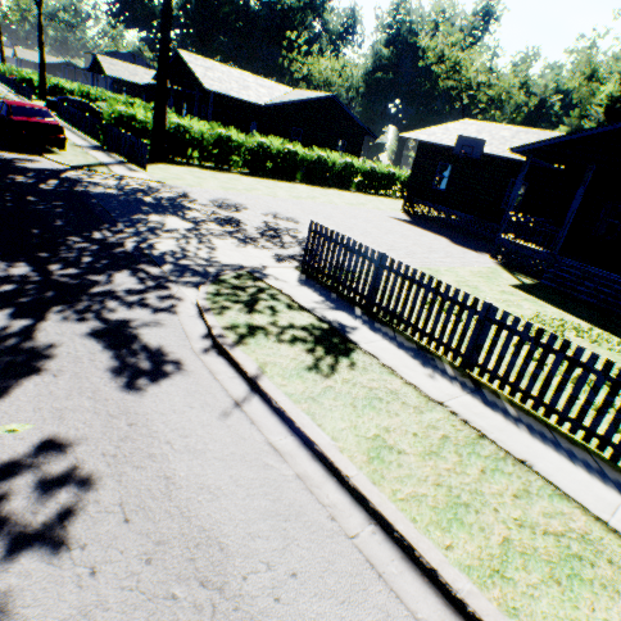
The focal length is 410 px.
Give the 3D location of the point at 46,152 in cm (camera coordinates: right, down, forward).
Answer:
(-1058, -641, 1786)

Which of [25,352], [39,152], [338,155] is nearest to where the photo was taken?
[25,352]

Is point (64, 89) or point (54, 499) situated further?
point (64, 89)

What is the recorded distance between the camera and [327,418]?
15.8 ft

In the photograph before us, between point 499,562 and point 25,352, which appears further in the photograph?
point 25,352

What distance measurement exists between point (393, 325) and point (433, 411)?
304cm

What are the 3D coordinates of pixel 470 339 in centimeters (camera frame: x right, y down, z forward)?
(271, 49, 671)

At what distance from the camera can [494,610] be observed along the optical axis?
2.98 metres

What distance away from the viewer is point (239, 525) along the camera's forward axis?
3.46 m

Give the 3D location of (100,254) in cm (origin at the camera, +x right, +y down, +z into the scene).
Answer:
(-410, -109, 855)

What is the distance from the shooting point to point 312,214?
1838 cm

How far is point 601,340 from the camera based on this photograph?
9.94 meters

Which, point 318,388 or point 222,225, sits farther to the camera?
point 222,225

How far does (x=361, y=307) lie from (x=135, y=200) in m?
8.64

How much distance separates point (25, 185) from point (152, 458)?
11.7 meters

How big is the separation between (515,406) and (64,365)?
19.9 ft

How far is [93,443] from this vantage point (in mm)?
4031

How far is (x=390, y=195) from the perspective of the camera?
37069mm

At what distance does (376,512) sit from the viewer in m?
3.72

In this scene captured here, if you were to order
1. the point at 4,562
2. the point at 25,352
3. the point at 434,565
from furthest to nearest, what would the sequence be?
1. the point at 25,352
2. the point at 434,565
3. the point at 4,562

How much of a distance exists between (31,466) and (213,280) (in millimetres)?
4987

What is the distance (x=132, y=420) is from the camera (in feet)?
14.5

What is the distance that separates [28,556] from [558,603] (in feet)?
13.1
